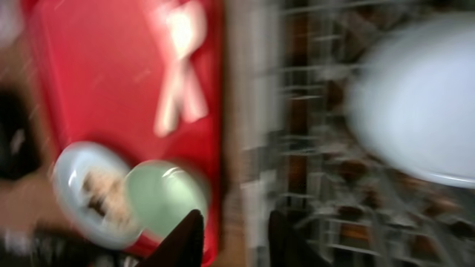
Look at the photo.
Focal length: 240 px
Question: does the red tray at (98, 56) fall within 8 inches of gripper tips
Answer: no

